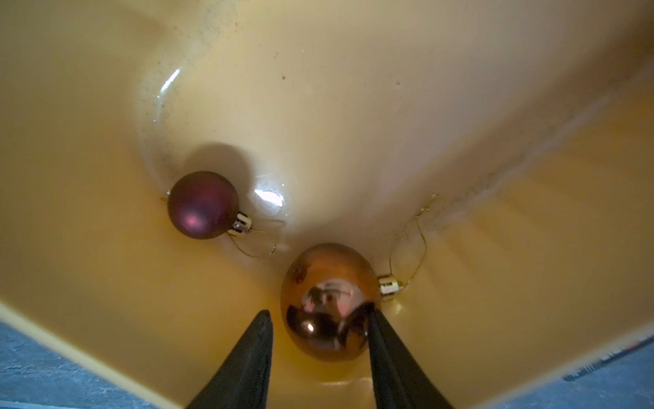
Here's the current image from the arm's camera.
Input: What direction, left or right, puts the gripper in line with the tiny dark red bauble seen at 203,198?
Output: Left, as far as I can tell.
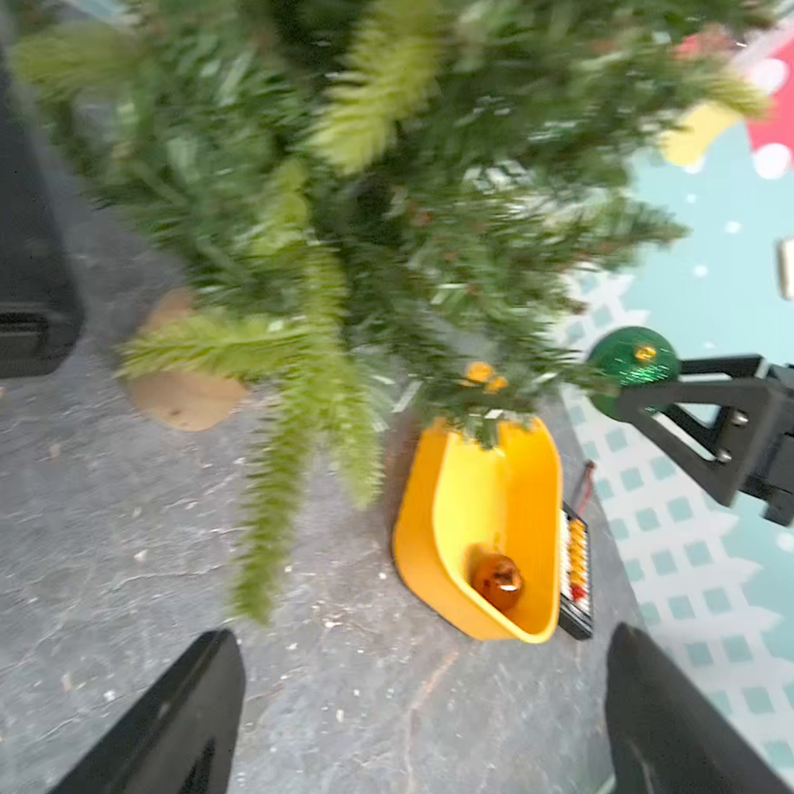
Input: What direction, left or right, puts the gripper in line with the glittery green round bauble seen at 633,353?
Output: Right, as far as I can tell.
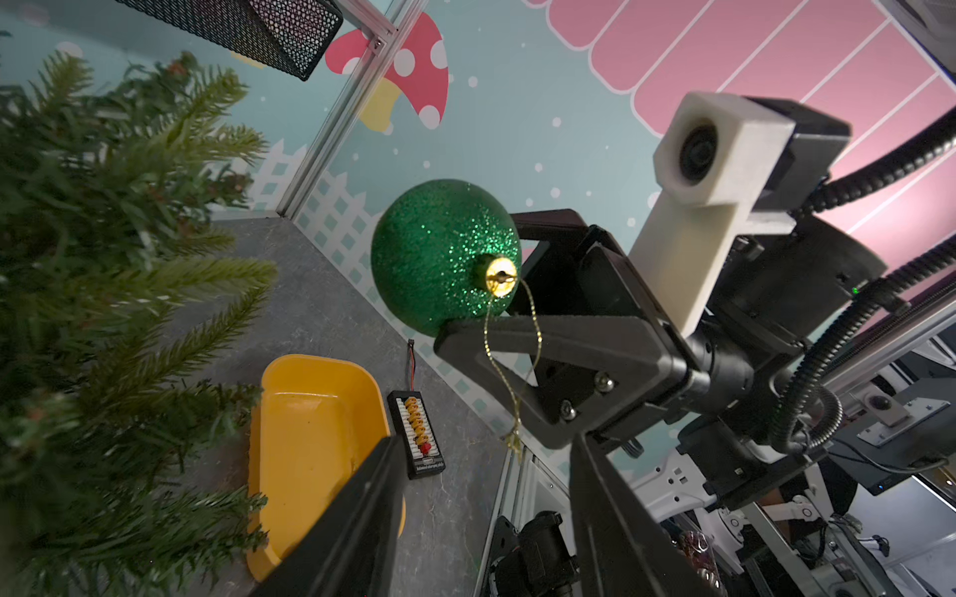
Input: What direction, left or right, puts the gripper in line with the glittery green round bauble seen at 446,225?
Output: Left, as far as I can tell.
